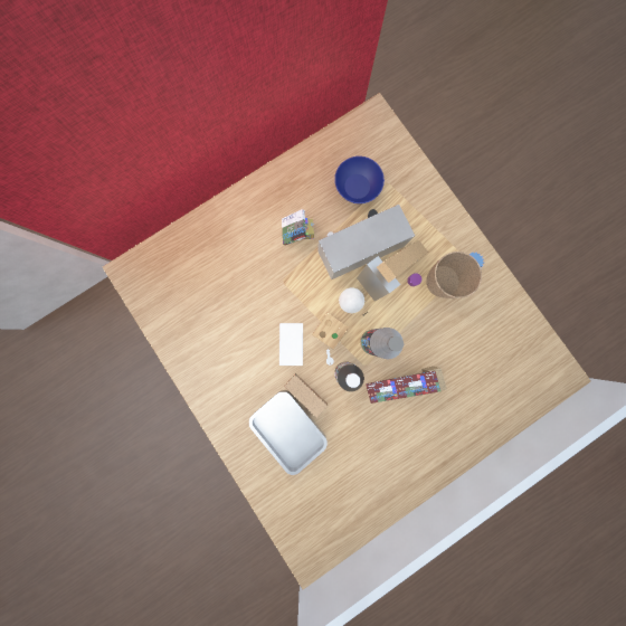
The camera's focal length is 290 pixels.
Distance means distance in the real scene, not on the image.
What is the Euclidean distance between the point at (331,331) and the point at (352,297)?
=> 0.104 m
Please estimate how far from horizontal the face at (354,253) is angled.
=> 0 deg
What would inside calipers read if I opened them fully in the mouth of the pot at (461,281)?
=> 0.110 m
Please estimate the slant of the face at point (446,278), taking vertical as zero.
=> 90 deg
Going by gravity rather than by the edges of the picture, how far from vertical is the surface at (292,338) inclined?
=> 83 deg
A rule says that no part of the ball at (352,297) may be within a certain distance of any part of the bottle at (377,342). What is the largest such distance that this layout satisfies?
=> 0.057 m
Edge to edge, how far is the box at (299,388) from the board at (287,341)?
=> 0.021 m
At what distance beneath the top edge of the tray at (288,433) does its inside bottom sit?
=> 0.021 m
